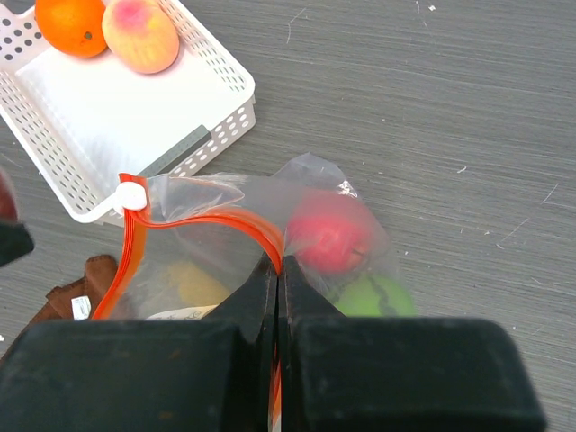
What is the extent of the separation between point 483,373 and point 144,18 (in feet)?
1.474

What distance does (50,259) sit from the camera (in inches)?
15.57

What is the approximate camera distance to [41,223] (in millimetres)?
406

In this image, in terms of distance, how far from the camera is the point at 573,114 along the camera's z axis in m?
0.390

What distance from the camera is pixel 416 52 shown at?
421 mm

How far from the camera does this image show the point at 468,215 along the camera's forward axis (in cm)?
37.4

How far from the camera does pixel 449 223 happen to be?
0.373 metres

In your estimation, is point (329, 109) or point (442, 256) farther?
point (329, 109)

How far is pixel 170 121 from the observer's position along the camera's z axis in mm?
420

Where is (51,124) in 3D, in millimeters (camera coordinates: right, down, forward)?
(-280, -116, 424)

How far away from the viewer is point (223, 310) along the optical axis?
0.287ft

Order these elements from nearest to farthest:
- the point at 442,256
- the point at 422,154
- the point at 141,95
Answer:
the point at 442,256, the point at 422,154, the point at 141,95

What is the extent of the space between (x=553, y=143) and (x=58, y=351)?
1.588 feet

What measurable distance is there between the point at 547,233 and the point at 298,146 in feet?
0.916

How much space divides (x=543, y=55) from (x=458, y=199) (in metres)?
0.207

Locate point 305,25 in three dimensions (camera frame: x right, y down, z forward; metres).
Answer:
(0.028, -0.244, 0.441)

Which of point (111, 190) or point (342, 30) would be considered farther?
point (342, 30)
